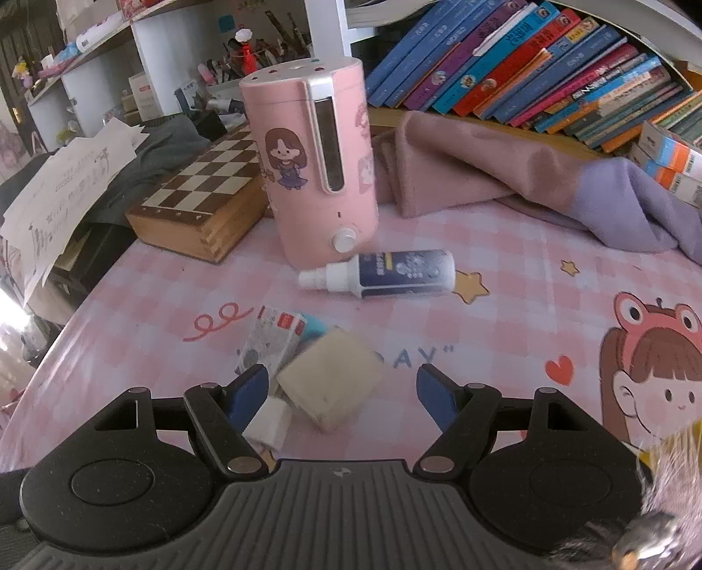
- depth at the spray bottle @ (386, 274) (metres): 0.23
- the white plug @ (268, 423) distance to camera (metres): 0.17
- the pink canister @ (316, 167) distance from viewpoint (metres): 0.19
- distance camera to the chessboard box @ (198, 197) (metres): 0.30
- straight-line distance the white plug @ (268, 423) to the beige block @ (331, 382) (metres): 0.04
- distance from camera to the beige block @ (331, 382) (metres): 0.18
